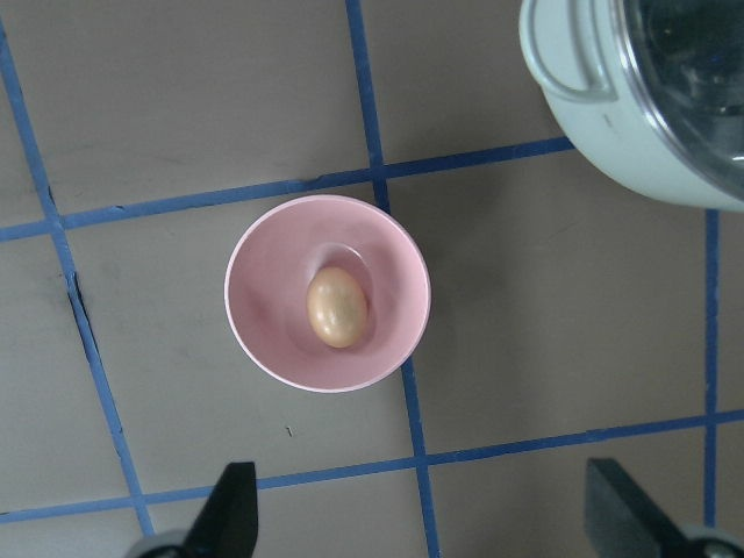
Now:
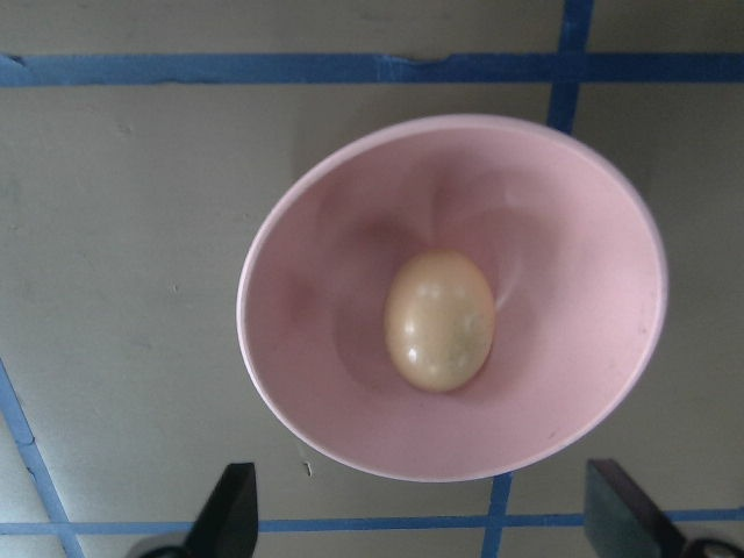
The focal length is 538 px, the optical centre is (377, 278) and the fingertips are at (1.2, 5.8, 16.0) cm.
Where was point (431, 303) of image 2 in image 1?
[326, 295]
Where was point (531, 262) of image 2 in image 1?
[383, 271]
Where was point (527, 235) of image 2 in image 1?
[377, 257]
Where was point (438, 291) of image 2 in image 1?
[329, 288]
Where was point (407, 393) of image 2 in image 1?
[332, 357]
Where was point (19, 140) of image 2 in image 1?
[120, 246]
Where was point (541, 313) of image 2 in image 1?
[397, 300]
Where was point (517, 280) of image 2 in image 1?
[381, 283]
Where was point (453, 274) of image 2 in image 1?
[336, 278]
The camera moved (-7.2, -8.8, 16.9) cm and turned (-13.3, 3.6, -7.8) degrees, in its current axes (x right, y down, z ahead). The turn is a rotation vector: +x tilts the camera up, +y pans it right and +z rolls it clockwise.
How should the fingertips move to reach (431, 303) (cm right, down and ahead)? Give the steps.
In image 1: (326, 295)
Lens distortion: small
With the camera's turn undone = (326, 295) rotated by (13.3, -3.6, 7.8) degrees = (297, 159)
Parallax in y = 159 - 303 = -144 px
Pixels from centre = 159 - 278 = -119 px
Depth = (focal length × move down - pixels from centre × move ahead) / parallax = (538 × (-8.8) - (-119) × 16.9) / (-144) = (-4734.4 - (-2011.1)) / (-144) = -2723.3 / (-144) = 18.9 cm
Right of the camera = (x - centre x) × depth / focal length = (431 - 377) × 18.9 / 538 = 1.9 cm
Down from the camera = (y - centre y) × depth / focal length = (303 - 278) × 18.9 / 538 = 0.9 cm
Offset = (right, down, depth) - fingertips = (1.9, 0.9, 18.9) - (1.2, 5.8, 16.0) = (0.7, -4.9, 2.9) cm
Would closing now pinch that exact spot? no
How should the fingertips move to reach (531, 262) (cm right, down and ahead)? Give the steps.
In image 1: (383, 271)
Lens distortion: small
With the camera's turn undone = (383, 271) rotated by (13.3, -3.6, 7.8) degrees = (358, 142)
Parallax in x = 358 - 531 = -173 px
Pixels from centre = 358 - 377 = -19 px
Depth = (focal length × move right - pixels from centre × move ahead) / parallax = (538 × (-7.2) - (-19) × 16.9) / (-173) = (-3873.6 - (-321.1)) / (-173) = -3552.5 / (-173) = 20.5 cm
Right of the camera = (x - centre x) × depth / focal length = (531 - 377) × 20.5 / 538 = 5.9 cm
Down from the camera = (y - centre y) × depth / focal length = (262 - 278) × 20.5 / 538 = -0.6 cm
Offset = (right, down, depth) - fingertips = (5.9, -0.6, 20.5) - (1.2, 5.8, 16.0) = (4.7, -6.4, 4.5) cm
Would closing now pinch that exact spot? no
